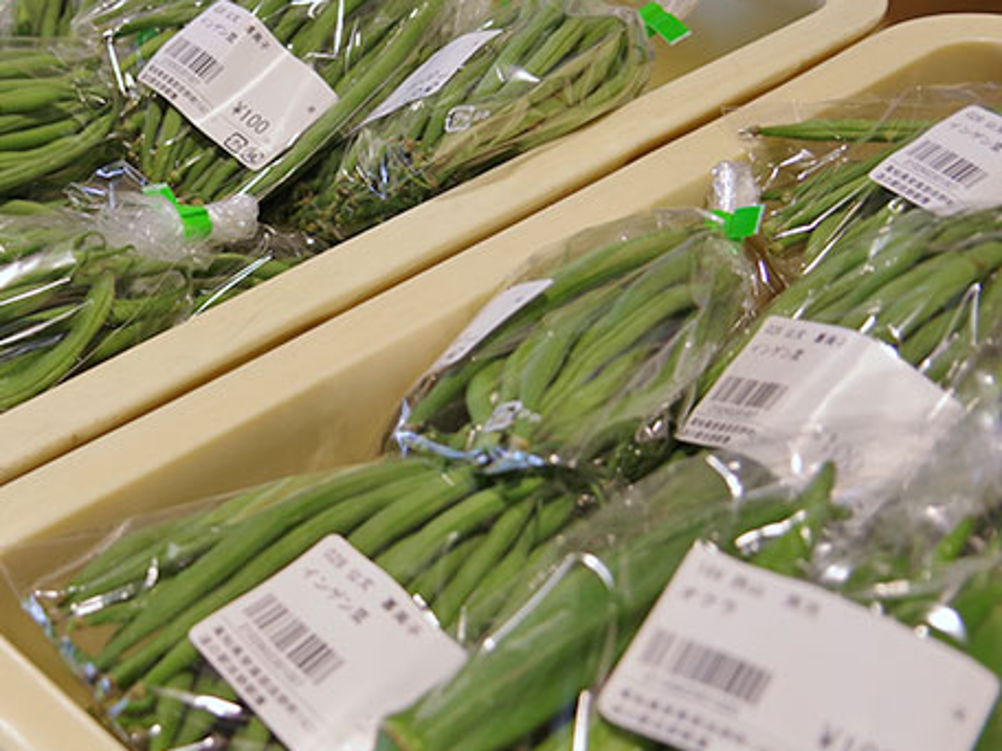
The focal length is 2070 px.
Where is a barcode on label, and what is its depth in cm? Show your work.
Position in the image: (706, 666)
Opposite edges: (644, 642), (765, 688)
Span in pixels = √((765 − 644)² + (688 − 642)²) = 129 px
True span ≈ 2.4 cm
Depth = focal length × true span ÷ span in pixels = 2070 × 2.4 ÷ 129 = 38.5 cm
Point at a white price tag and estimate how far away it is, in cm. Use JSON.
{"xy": [803, 697], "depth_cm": 37.9}
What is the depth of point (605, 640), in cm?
40.4
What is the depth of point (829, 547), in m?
0.41
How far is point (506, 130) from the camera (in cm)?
56.6
